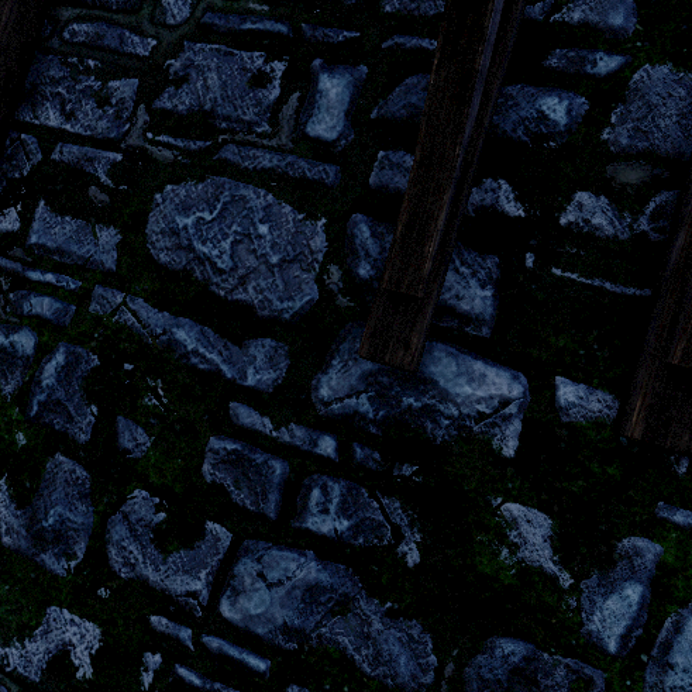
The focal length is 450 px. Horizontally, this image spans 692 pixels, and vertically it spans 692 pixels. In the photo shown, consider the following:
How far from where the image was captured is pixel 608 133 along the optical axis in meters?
1.54

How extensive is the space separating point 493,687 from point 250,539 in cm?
100

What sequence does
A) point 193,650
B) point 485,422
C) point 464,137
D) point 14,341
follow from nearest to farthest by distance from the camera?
point 464,137 → point 485,422 → point 193,650 → point 14,341

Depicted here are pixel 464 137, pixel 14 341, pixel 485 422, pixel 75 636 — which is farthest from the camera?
pixel 14 341

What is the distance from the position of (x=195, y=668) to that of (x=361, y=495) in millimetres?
954

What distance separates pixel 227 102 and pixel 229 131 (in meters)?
0.14

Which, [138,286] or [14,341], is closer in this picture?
[138,286]

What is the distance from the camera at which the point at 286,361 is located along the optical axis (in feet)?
5.91

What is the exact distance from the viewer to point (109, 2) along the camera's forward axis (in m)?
2.19

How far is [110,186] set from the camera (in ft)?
6.90

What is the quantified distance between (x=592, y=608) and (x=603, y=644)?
4.5 inches

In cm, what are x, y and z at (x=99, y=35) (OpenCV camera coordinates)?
(-114, -145, 219)

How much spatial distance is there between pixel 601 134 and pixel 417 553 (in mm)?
1632

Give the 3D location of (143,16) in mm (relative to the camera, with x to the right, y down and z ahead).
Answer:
(-921, -1513, 2135)

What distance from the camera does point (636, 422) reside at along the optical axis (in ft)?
4.26

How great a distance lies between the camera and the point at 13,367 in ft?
7.09

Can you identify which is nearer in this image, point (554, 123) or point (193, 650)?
point (554, 123)

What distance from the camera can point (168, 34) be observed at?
2.09 meters

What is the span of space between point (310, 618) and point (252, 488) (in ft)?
1.70

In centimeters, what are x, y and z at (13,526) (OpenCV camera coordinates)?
(-144, 79, 209)

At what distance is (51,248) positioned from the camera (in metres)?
2.16

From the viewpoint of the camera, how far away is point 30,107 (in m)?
2.27

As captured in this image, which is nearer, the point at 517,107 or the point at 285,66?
the point at 517,107
